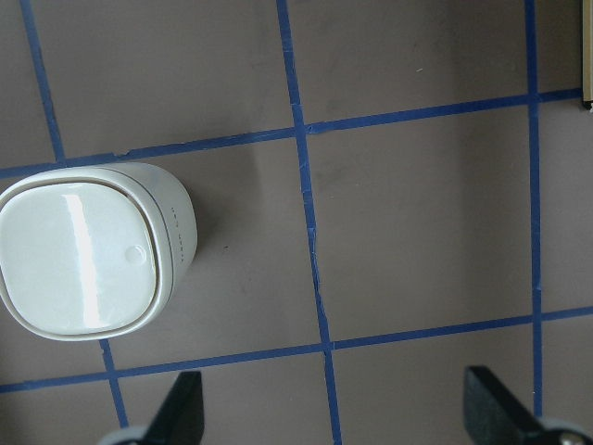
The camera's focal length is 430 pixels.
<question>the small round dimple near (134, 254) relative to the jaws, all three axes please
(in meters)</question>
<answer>It needs 0.133 metres to the left, 0.021 metres up and 0.157 metres forward.</answer>
